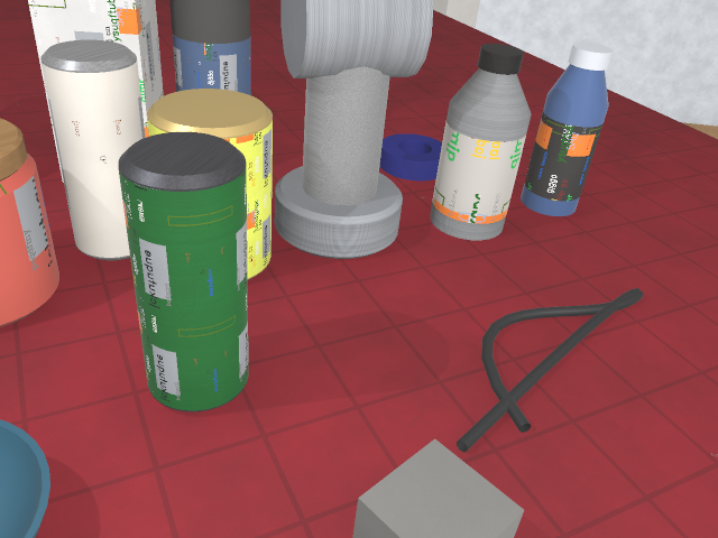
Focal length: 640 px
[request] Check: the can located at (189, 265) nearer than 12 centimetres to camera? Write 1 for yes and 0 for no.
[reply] 0
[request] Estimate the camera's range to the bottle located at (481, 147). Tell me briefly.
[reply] Looks like 45.4 centimetres.
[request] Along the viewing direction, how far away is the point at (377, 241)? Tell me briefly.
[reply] Roughly 45.7 centimetres from the viewpoint.
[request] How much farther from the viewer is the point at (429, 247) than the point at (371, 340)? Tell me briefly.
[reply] Just about 9.6 centimetres.
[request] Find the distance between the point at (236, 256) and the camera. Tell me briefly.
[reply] Looks like 28.6 centimetres.
